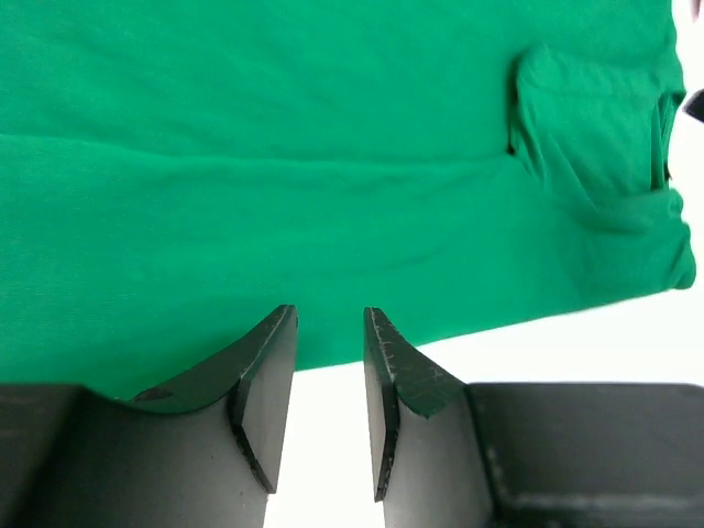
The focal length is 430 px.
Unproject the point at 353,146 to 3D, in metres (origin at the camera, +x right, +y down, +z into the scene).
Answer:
(0.005, -0.061, 0.216)

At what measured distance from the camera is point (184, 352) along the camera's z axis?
7.00 inches

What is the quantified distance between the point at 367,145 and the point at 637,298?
0.928 feet

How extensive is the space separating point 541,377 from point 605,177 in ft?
0.520

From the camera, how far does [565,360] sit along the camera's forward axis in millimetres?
314

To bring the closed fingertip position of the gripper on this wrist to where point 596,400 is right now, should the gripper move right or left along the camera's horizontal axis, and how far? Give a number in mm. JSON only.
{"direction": "right", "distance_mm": 25}

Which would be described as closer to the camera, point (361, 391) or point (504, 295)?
point (361, 391)

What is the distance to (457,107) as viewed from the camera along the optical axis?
0.249m

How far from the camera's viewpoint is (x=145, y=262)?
169mm

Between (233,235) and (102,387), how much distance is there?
78 millimetres

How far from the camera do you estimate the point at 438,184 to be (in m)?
0.244

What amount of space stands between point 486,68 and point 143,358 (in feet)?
0.805

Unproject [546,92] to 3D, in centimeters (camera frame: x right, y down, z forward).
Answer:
(13.7, -11.8, 28.9)

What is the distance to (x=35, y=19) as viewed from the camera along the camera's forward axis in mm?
148

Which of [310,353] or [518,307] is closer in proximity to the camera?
[310,353]

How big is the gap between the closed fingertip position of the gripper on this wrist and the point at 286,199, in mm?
72

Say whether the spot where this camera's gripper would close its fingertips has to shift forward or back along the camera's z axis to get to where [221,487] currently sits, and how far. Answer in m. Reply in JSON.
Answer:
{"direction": "back", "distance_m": 0.086}

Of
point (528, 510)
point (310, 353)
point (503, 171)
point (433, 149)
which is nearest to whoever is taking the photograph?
point (528, 510)

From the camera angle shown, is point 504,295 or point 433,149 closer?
point 433,149

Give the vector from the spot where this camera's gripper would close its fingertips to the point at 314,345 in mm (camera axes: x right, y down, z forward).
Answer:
(-9, 21, 59)

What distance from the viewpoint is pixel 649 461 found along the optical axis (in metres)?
0.030

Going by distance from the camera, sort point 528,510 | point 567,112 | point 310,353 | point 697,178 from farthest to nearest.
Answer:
point 697,178 > point 567,112 > point 310,353 > point 528,510

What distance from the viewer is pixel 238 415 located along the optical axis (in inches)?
2.68

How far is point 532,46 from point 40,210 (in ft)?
0.963

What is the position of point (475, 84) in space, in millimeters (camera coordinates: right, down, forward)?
(79, -110, 256)

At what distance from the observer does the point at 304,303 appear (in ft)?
0.672

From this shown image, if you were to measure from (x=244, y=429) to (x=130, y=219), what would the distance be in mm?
124
